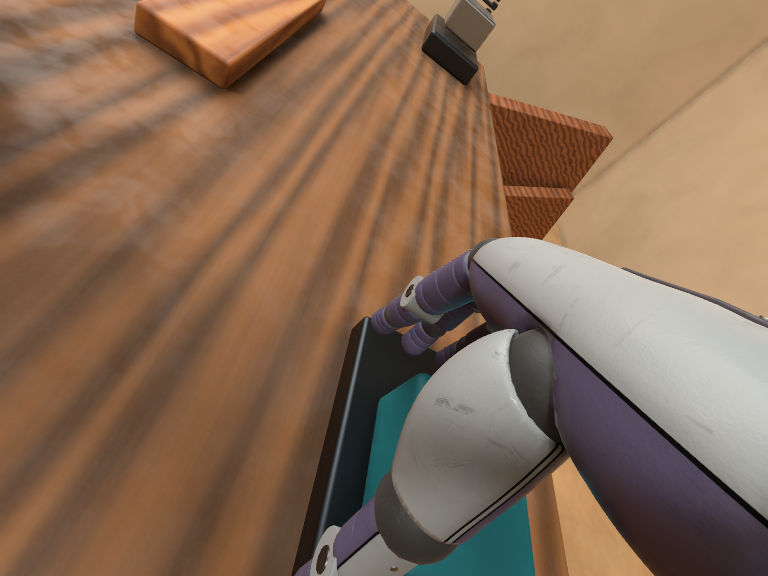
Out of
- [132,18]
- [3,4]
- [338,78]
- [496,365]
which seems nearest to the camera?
[496,365]

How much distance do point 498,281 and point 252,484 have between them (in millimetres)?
181

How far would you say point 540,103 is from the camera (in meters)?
2.727

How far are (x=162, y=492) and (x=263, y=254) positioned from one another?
17.0cm

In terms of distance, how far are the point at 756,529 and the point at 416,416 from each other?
59mm

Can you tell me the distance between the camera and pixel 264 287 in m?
0.281

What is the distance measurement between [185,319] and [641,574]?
1.988 metres

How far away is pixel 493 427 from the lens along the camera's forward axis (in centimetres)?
7.7

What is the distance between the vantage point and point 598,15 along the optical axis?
2334 millimetres

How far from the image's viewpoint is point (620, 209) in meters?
2.681

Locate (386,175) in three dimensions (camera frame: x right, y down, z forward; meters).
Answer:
(0.003, -0.141, 0.473)

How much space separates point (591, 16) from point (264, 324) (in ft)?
9.895

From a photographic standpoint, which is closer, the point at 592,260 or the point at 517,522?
the point at 592,260

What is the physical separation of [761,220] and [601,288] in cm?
256.6

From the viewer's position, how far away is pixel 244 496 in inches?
7.91

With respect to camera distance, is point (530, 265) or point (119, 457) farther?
point (119, 457)

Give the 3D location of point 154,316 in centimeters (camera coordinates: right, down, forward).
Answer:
(-13.7, 1.7, 22.6)

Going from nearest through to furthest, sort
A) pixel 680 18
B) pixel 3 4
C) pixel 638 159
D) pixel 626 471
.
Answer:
pixel 626 471 → pixel 3 4 → pixel 680 18 → pixel 638 159

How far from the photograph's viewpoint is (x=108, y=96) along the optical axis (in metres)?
0.299

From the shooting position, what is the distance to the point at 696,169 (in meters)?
2.308

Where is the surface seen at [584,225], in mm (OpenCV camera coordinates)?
(1547, -482, 2919)

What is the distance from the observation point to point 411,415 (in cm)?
9.4

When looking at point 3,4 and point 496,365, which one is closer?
point 496,365
